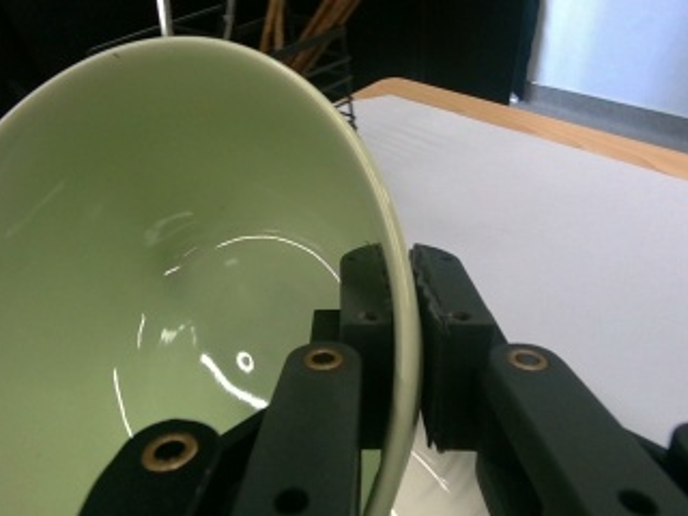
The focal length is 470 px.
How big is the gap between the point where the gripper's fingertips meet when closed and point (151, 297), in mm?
71

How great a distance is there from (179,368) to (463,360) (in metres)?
0.096

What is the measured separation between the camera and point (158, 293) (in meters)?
0.137

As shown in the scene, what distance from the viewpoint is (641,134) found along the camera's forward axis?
1.588 m

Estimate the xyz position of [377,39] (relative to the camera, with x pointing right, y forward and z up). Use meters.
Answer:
(0.103, 1.431, 0.673)

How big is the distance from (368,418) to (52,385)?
0.083 m

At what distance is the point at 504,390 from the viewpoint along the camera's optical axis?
0.060 m

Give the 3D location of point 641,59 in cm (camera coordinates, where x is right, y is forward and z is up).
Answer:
(98.6, 150.8, 65.9)

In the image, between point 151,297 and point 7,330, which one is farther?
point 151,297

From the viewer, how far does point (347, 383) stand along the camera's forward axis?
0.060 meters

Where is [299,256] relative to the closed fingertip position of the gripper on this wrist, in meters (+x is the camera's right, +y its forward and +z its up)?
(-0.024, 0.022, 0.006)

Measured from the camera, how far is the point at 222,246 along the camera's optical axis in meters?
0.137

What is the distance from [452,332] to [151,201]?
8.7 cm

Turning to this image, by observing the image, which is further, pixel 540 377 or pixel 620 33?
pixel 620 33

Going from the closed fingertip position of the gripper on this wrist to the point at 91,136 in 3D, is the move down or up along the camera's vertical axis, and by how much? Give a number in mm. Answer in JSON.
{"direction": "up", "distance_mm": 32}

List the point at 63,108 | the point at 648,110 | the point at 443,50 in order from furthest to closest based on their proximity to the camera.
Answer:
1. the point at 648,110
2. the point at 443,50
3. the point at 63,108

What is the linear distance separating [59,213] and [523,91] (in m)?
2.077

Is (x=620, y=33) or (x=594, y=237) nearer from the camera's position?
(x=594, y=237)

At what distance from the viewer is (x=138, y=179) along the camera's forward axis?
0.370ft

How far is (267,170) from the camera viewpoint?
0.109 metres

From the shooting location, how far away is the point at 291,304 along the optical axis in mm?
138

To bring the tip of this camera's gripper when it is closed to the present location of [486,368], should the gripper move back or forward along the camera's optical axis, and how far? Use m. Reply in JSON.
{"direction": "back", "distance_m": 0.046}

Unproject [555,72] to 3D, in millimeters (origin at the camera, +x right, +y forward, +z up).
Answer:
(810, 1755, 711)

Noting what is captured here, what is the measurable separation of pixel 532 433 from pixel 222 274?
10.5 centimetres

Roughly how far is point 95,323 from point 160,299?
0.018m

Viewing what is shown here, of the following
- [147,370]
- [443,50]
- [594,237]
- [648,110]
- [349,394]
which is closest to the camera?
[349,394]

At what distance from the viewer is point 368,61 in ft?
4.767
